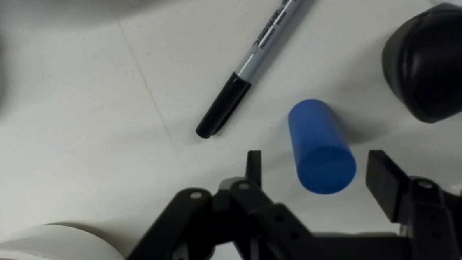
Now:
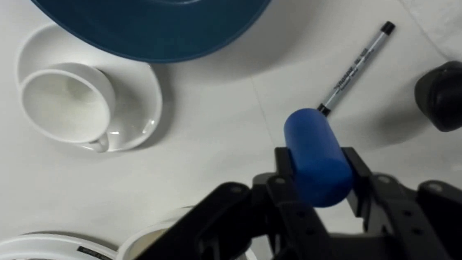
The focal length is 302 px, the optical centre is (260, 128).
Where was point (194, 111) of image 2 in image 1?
[37, 76]
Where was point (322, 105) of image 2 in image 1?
[234, 74]
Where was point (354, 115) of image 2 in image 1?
[290, 94]
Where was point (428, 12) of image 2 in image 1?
out of view
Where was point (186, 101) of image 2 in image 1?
[20, 57]
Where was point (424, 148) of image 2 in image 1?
[400, 151]
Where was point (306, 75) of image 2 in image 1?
[208, 22]
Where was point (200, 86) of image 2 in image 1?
[38, 33]
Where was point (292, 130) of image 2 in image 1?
moved
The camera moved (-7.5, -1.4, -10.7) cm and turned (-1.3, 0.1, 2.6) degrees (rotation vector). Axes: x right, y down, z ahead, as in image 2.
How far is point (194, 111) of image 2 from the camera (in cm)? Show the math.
In image 1: (37, 76)
Lens distortion: small
Without the rotation = (37, 76) rotated by (1.3, -0.1, -2.6) degrees = (33, 79)
Shift in x = 33 - 194 = -161 px
Pixels from centre = 33 - 260 = -227 px
Depth = (focal length · move right - pixels from centre · move ahead) / shift = (302 · (-7.5) - (-227) · (-10.7)) / (-161) = (-2265 - 2428.9) / (-161) = -4693.9 / (-161) = 29.2 cm
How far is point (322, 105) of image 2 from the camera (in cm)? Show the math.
In image 1: (234, 74)
Lens distortion: small
Without the rotation = (234, 74) rotated by (1.3, -0.1, -2.6) degrees = (231, 68)
Shift in x = 231 - 322 = -91 px
Pixels from centre = 231 - 260 = -29 px
Depth = (focal length · move right - pixels from centre · move ahead) / shift = (302 · (-7.5) - (-29) · (-10.7)) / (-91) = (-2265 - 310.3) / (-91) = -2575.3 / (-91) = 28.3 cm
